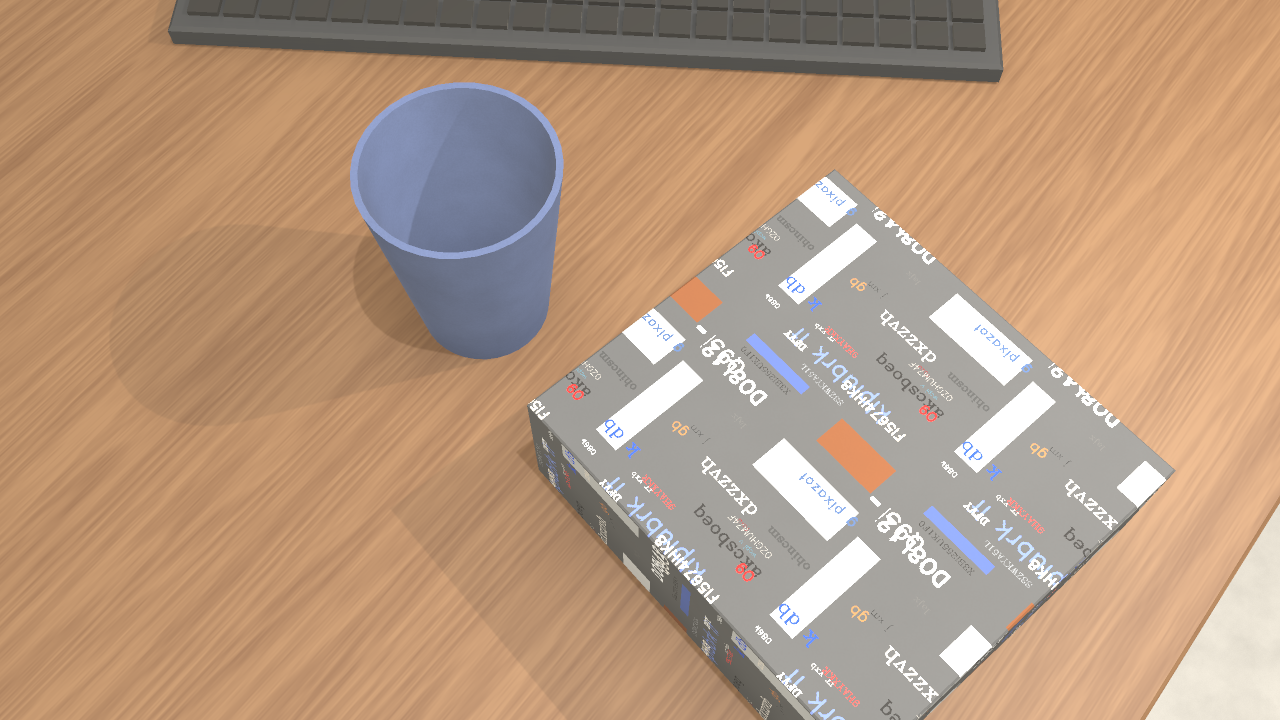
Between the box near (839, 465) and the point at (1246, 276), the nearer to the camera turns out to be the box near (839, 465).
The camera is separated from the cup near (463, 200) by 62.4 cm.
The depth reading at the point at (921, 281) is 57.1 cm.
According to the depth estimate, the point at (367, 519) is 59.9 cm from the camera.
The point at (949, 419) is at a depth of 54.3 cm.
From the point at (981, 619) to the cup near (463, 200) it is 29.4 cm.
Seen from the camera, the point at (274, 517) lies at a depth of 59.9 cm.
